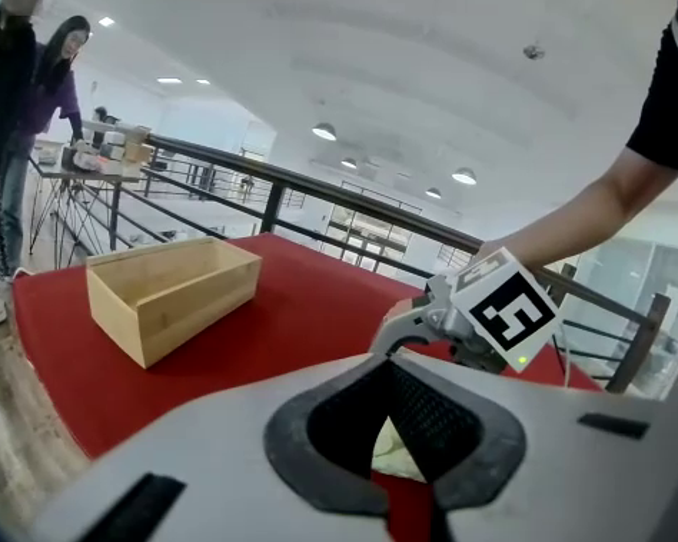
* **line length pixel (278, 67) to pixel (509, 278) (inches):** 213.0
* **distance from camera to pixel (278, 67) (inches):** 131.0
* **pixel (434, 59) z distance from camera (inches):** 80.2
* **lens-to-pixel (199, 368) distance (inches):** 9.2
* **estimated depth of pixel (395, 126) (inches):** 163.7
